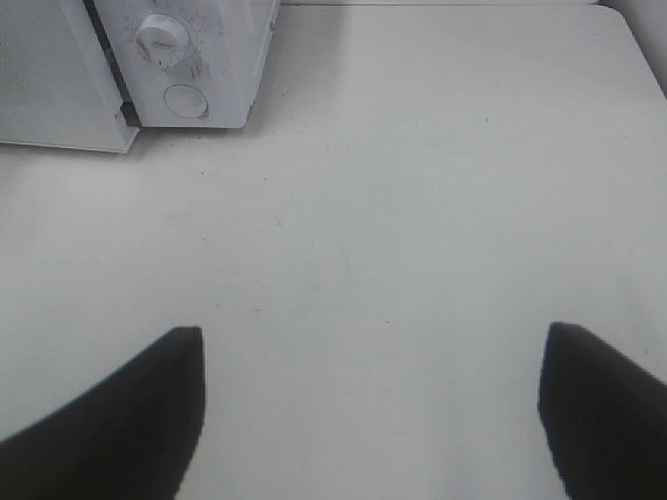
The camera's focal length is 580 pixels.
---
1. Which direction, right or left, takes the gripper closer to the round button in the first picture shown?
Left.
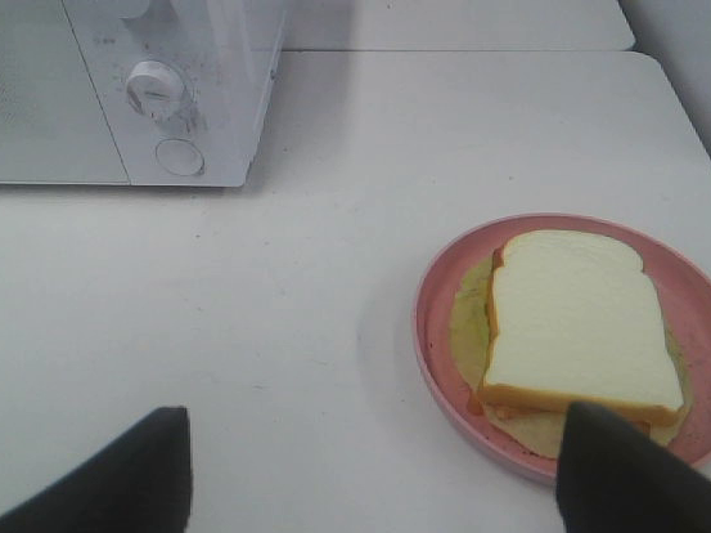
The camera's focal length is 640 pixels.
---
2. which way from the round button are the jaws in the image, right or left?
Right.
